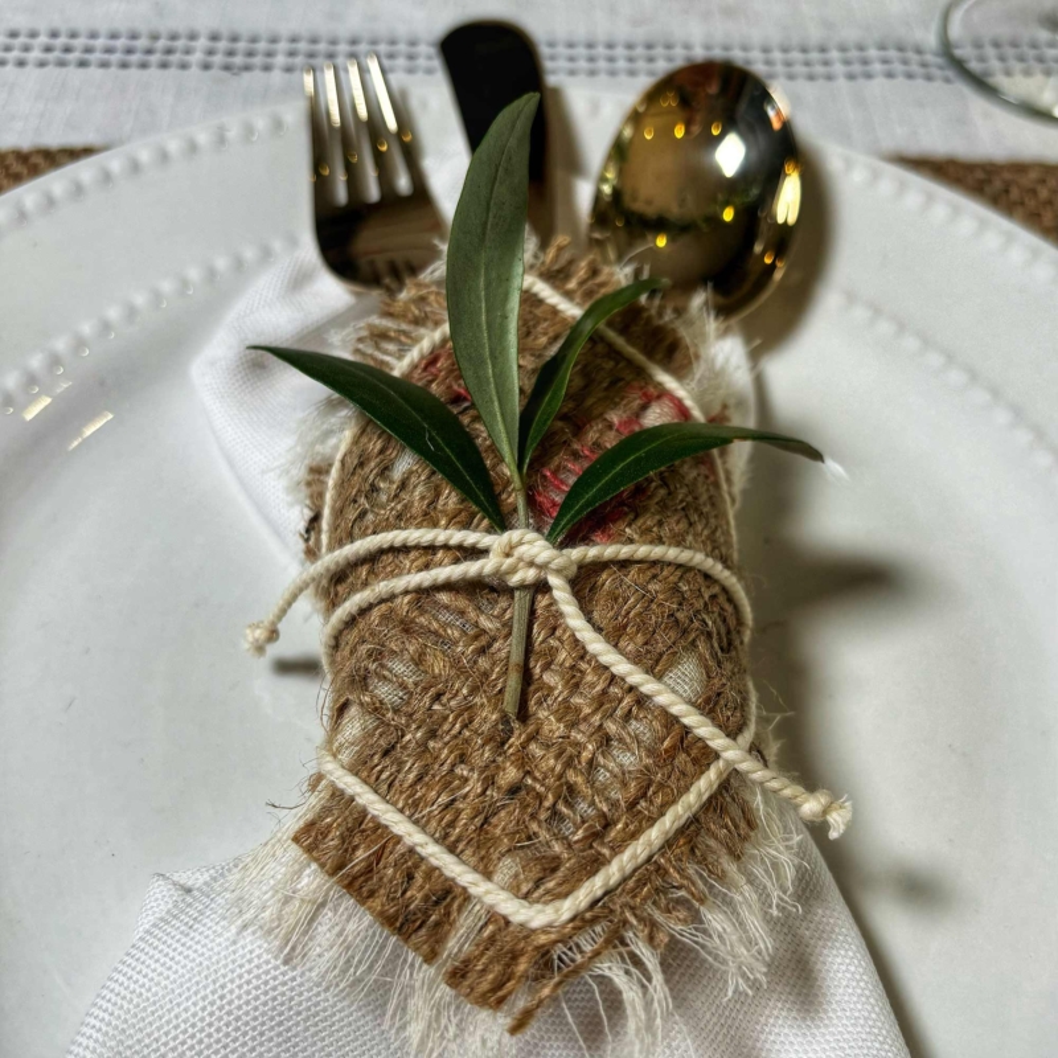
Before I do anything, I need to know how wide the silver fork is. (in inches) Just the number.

0.9

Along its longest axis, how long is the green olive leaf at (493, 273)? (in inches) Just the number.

2.4

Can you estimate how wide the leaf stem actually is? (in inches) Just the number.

0.1

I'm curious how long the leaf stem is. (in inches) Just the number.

1.5

